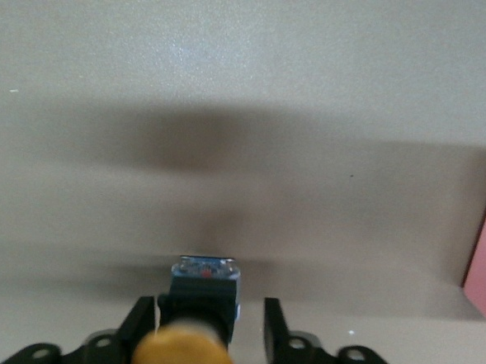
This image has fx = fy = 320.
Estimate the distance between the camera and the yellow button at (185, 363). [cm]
11 centimeters

